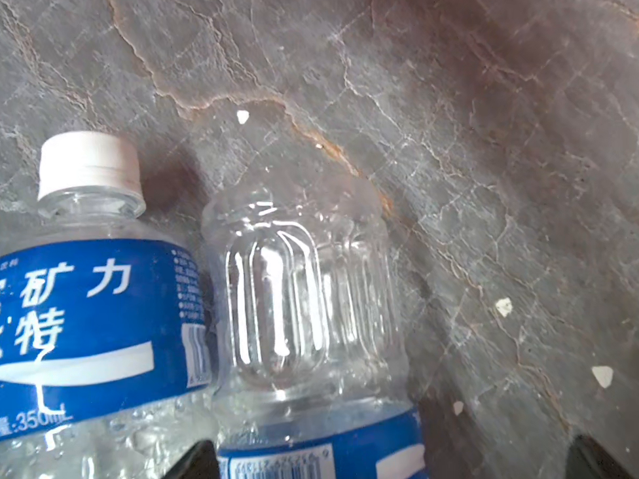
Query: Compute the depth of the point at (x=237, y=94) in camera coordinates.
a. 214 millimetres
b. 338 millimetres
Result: a
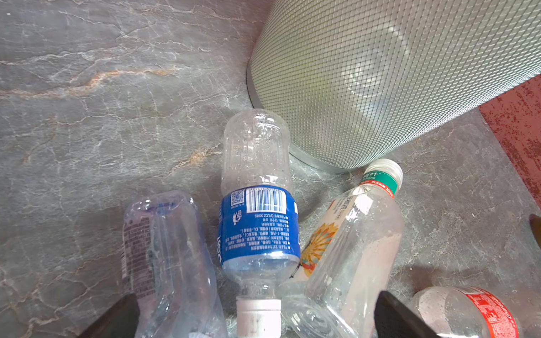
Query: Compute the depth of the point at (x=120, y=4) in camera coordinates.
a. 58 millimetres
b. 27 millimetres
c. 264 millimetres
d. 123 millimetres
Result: c
